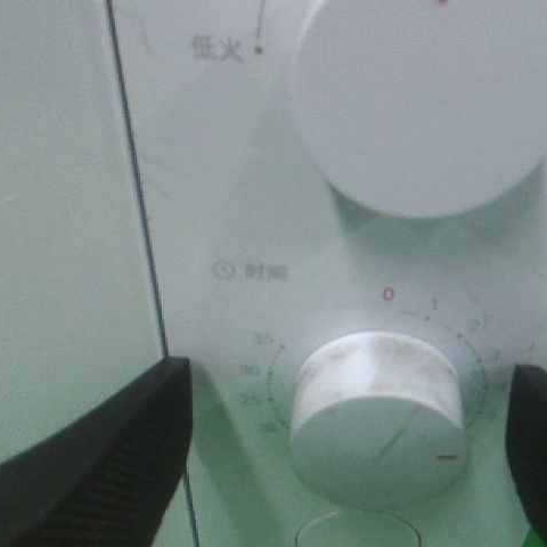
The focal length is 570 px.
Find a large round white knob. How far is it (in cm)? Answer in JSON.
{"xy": [431, 103], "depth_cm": 7.6}
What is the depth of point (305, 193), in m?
0.102
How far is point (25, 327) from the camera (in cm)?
12.1
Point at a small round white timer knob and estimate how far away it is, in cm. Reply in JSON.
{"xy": [374, 416], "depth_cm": 11.0}
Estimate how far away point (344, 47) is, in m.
0.072
